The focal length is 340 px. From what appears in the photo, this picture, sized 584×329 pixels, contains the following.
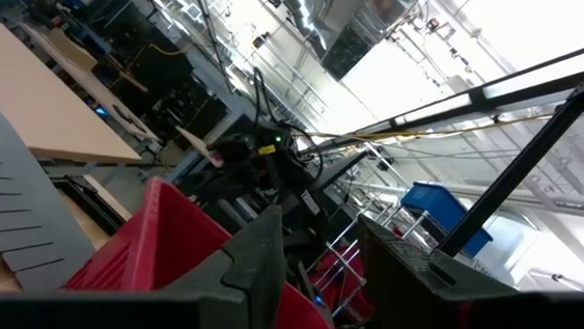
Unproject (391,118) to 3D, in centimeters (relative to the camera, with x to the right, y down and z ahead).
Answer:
(94.8, -43.6, 321.8)

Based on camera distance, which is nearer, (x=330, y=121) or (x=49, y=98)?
(x=49, y=98)

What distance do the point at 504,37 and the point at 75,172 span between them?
3.117 m

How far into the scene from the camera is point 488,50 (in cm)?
283.0

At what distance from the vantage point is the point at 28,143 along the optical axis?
0.667 metres

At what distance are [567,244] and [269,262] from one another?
4.595 metres

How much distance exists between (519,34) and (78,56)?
3444 mm

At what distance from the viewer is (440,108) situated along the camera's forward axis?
2437mm

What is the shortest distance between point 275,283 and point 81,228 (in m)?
0.673

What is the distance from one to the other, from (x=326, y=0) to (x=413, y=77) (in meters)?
1.275

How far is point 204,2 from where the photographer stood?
5.017m

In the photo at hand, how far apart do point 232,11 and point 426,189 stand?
4030mm

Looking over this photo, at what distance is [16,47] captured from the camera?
1119mm

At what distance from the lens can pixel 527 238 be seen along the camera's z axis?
147.94 inches

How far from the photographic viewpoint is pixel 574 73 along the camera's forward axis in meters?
1.401

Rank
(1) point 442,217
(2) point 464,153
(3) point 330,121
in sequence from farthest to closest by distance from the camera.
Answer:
(3) point 330,121 → (2) point 464,153 → (1) point 442,217

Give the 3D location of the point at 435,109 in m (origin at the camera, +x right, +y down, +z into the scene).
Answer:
(1.061, -0.408, 2.500)

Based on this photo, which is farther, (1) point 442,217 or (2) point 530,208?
(2) point 530,208

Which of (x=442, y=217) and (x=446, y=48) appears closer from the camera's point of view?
(x=442, y=217)

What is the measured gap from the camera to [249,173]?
60.6cm

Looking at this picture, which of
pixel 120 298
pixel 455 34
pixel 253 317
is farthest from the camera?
pixel 455 34

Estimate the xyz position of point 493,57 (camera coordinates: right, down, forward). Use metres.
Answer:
(1.690, -0.898, 2.821)

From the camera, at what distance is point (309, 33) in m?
4.119
